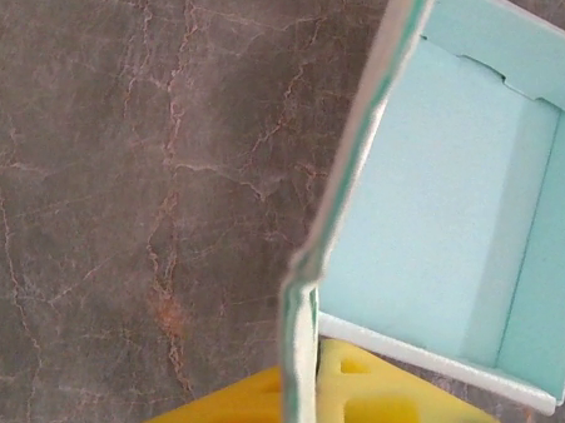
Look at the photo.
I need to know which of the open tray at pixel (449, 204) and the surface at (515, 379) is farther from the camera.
The open tray at pixel (449, 204)

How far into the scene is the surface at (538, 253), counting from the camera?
About 0.222 m

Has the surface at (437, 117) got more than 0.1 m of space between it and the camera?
Yes

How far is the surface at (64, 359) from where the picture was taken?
About 0.193 m

